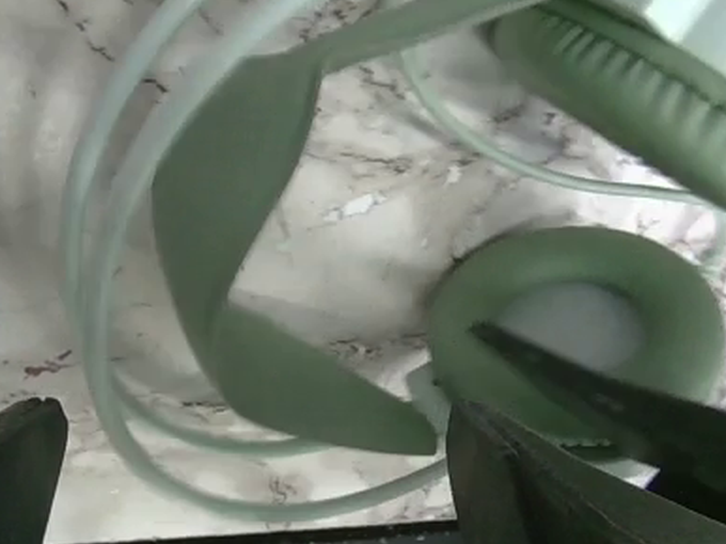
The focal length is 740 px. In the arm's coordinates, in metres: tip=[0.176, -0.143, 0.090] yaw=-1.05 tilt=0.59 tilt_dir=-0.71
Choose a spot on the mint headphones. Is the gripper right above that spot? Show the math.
Mint headphones: pixel (659, 32)
Spot straight below the gripper: (116, 252)
Error right in the image ≈ 0.119 m
Error up in the image ≈ 0.051 m
Image right, in the arm's axes = (cos(yaw), sin(yaw)) = (cos(-1.05), sin(-1.05)) = (0.498, -0.867)
Image up, in the arm's axes = (-sin(yaw), cos(yaw)) = (0.867, 0.498)
Move = error right * image right + error up * image up = 0.119 * (0.498, -0.867) + 0.051 * (0.867, 0.498) = (0.103, -0.078) m
Target = tip + move = (0.176, -0.143) + (0.103, -0.078) = (0.279, -0.221) m
Distance to move = sqrt(0.103^2 + (-0.078)^2) = 0.129 m
Lined up (within 0.02 m)? 0.129 >= 0.02, so no
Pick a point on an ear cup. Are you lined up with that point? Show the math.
Ear cup: pixel (625, 83)
Spot straight below the gripper: (116, 252)
Error right in the image ≈ 0.119 m
Error up in the image ≈ 0.038 m
Image right, in the arm's axes = (cos(yaw), sin(yaw)) = (cos(-1.05), sin(-1.05)) = (0.498, -0.867)
Image up, in the arm's axes = (-sin(yaw), cos(yaw)) = (0.867, 0.498)
Move = error right * image right + error up * image up = 0.119 * (0.498, -0.867) + 0.038 * (0.867, 0.498) = (0.092, -0.084) m
Target = tip + move = (0.176, -0.143) + (0.092, -0.084) = (0.268, -0.227) m
Distance to move = sqrt(0.092^2 + (-0.084)^2) = 0.125 m
Lined up (within 0.02 m)? 0.125 >= 0.02, so no
